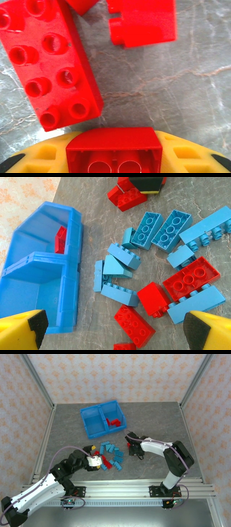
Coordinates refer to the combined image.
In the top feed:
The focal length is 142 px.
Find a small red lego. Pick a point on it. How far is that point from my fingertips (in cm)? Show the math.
Where the fingertips would meet: at (117, 138), depth ≈ 9.3 cm
Small red lego: at (114, 140), depth ≈ 7.3 cm
Forward = object depth - fingertip depth = 7.3 - 9.3 = -2.0 cm
Right of the fingertips ≈ -0.2 cm
Down from the fingertips ≈ -0.6 cm
Distance = √(forward² + right² + down²) = √((-2.0)² + (-0.2)² + (-0.6)²) = 2.1 cm
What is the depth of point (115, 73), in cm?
8.6
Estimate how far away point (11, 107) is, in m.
0.092
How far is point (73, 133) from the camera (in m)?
0.086
